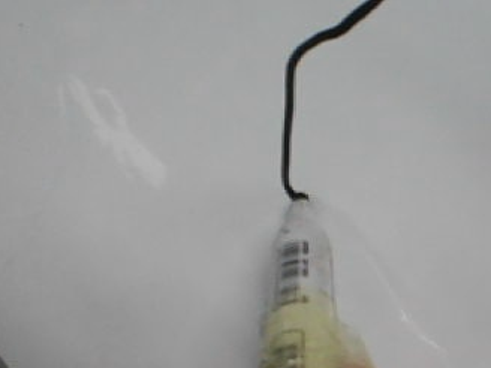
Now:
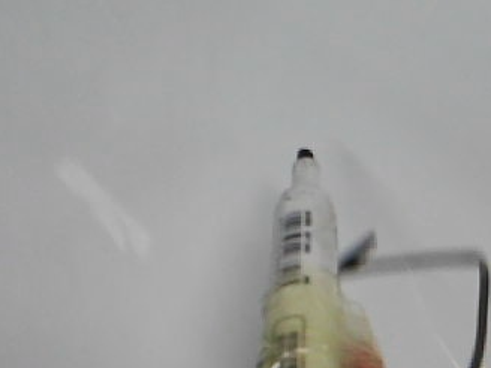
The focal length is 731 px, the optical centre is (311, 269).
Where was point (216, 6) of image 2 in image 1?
out of view
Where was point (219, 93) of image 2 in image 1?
out of view
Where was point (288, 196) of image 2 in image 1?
moved
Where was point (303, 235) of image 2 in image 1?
moved
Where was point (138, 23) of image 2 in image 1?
out of view
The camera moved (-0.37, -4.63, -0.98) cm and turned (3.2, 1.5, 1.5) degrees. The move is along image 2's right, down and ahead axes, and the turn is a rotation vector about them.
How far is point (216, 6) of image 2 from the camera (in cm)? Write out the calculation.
Same point in image 1: out of view, so can't triangulate
Depth ≈ 24.4 cm
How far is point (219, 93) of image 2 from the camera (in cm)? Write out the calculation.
Same point in image 1: out of view, so can't triangulate
Depth ≈ 23.9 cm
